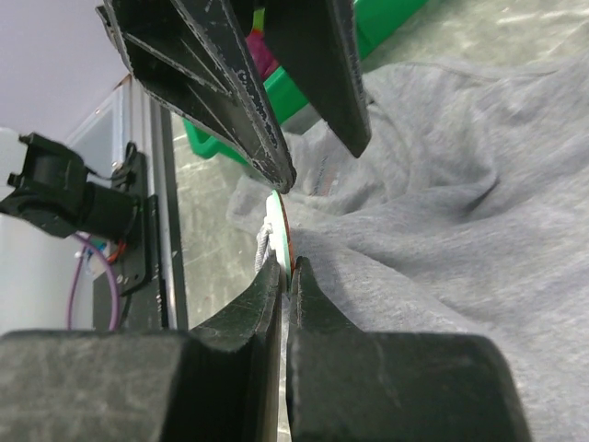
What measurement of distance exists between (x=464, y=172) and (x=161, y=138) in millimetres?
406

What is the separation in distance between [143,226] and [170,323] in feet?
0.426

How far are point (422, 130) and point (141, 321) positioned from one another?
352 mm

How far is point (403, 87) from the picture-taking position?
292 millimetres

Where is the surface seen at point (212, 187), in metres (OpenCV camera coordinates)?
(-0.101, -0.036, 0.409)

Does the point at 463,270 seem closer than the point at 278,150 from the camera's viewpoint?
No

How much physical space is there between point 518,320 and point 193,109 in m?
0.209

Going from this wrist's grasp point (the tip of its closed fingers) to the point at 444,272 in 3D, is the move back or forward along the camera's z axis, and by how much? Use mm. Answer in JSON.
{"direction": "forward", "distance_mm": 82}

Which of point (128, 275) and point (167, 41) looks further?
point (128, 275)

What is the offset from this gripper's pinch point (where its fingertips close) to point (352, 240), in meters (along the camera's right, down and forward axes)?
(0.039, -0.004, 0.091)

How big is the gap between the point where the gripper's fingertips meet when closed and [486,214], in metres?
0.148

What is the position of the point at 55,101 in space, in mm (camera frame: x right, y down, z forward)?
(-431, -206, 628)

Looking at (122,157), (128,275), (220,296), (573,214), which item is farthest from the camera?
(122,157)

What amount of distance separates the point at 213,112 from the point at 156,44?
3.1 centimetres

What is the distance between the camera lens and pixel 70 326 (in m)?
0.479

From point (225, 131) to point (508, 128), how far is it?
205mm

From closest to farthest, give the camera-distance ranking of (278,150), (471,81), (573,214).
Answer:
(278,150)
(573,214)
(471,81)

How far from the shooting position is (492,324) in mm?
214

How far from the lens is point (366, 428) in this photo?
2.9cm

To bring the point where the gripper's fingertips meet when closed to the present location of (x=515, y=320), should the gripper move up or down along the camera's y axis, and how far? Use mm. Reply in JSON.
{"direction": "down", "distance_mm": 41}

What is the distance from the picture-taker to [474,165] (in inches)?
9.61

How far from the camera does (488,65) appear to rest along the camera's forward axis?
271 millimetres

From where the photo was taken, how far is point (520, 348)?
0.204 m

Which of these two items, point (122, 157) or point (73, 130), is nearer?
point (122, 157)

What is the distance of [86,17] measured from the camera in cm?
52.8

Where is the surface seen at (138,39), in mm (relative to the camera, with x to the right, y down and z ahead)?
(-59, -65, 129)

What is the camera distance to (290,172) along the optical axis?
0.427ft
